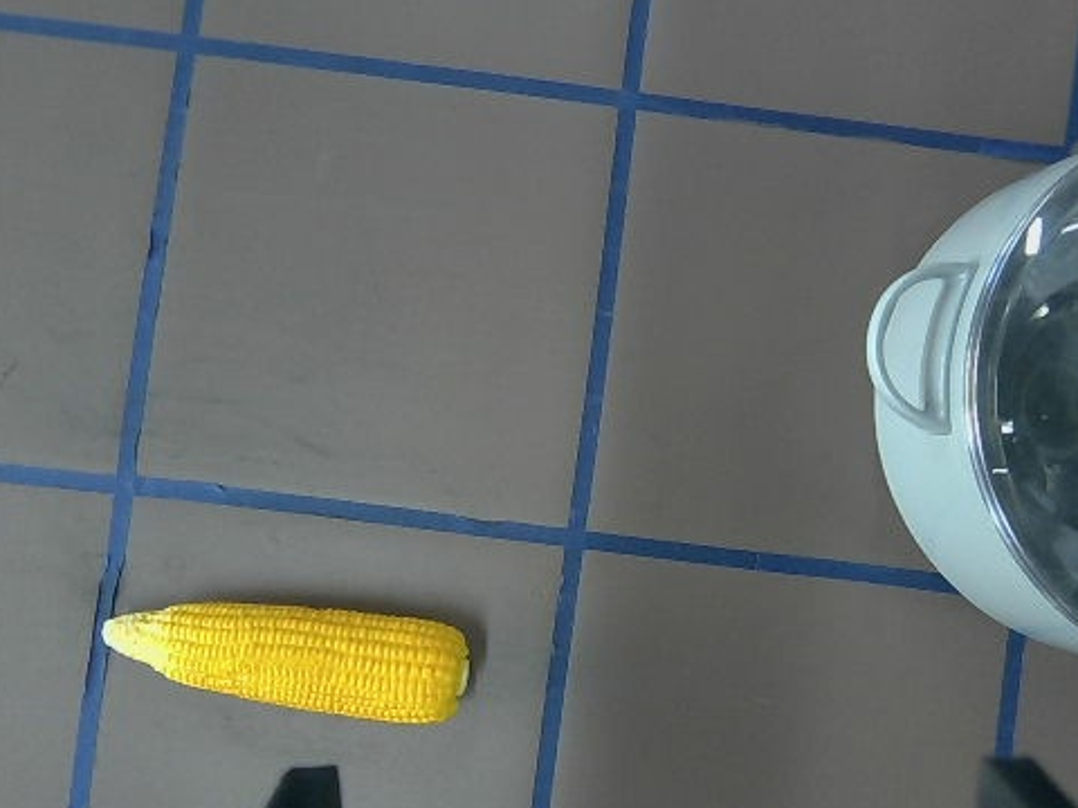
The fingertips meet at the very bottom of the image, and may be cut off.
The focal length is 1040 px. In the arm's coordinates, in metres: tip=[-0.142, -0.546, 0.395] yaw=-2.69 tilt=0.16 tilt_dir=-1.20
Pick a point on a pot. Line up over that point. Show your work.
Pot: pixel (1074, 360)
Going straight down, the gripper lands at: (585, 560)
Error right in the picture ≈ 0.243 m
Error up in the picture ≈ 0.101 m
Picture right, in the arm's axes = (cos(yaw), sin(yaw)) = (cos(-2.69), sin(-2.69)) = (-0.900, -0.436)
Picture up, in the arm's axes = (-sin(yaw), cos(yaw)) = (0.436, -0.900)
Move = error right × picture right + error up × picture up = 0.243 × (-0.900, -0.436) + 0.101 × (0.436, -0.900) = (-0.175, -0.197) m
Goal = tip + move = (-0.142, -0.546) + (-0.175, -0.197) = (-0.317, -0.743) m
Length of the move = √((-0.175)² + (-0.197)²) = 0.264 m
Lined up before moving (within 0.02 m)? 0.264 ≥ 0.02, so no
